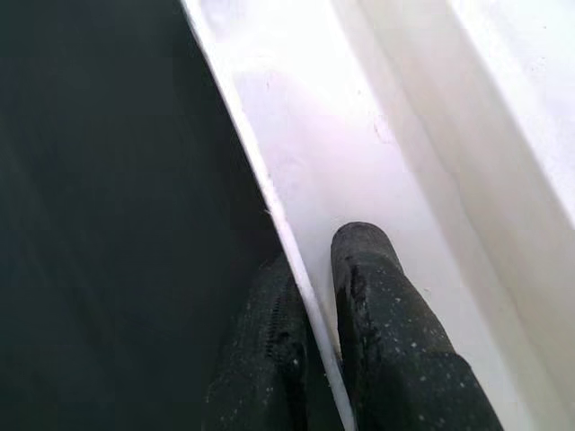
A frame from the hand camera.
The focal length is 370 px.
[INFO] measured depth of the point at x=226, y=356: 6.3 cm
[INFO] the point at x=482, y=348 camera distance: 12.1 cm
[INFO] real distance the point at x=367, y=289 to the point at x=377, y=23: 12.3 cm
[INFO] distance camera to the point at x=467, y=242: 13.2 cm
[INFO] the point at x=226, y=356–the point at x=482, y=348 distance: 9.8 cm
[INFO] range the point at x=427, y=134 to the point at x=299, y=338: 11.1 cm
